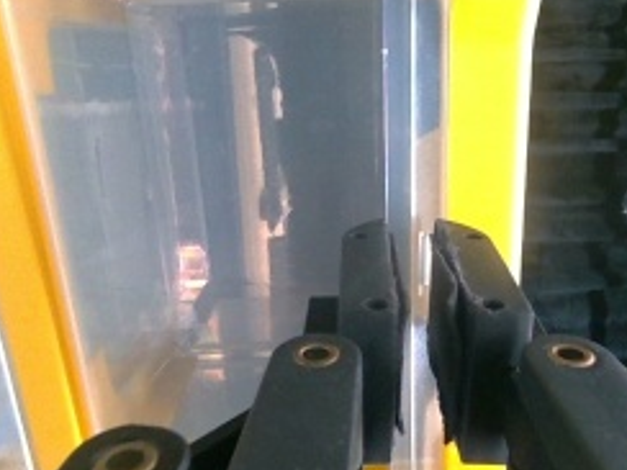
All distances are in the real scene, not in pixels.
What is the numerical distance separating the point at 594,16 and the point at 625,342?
3.852 feet

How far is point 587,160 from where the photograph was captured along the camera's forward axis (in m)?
1.887

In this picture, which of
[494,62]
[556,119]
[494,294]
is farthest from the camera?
[556,119]

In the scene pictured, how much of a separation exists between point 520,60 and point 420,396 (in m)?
0.067

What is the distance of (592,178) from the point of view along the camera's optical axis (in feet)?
6.214

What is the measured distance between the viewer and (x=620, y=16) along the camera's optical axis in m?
1.805

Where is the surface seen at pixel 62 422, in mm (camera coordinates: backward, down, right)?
(-124, 41, -54)

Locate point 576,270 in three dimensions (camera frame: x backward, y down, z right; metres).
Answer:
(-1.951, 0.131, 0.963)

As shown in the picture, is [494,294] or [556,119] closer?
[494,294]

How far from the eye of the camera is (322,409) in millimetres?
64

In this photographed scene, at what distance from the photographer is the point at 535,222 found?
6.355 ft

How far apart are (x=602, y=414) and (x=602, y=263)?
7.006ft

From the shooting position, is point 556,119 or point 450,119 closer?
point 450,119

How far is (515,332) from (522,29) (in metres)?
0.057

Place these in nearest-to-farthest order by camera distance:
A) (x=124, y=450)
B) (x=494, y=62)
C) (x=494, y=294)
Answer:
1. (x=124, y=450)
2. (x=494, y=294)
3. (x=494, y=62)

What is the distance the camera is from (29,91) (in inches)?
4.75

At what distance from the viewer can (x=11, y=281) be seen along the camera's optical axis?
0.417 ft

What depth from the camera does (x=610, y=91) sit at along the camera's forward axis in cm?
184.4

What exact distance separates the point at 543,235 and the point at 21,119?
2027 millimetres

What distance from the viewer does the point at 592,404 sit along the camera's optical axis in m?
0.063

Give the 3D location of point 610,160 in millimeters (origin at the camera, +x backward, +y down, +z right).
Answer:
(-1878, -263, 1044)
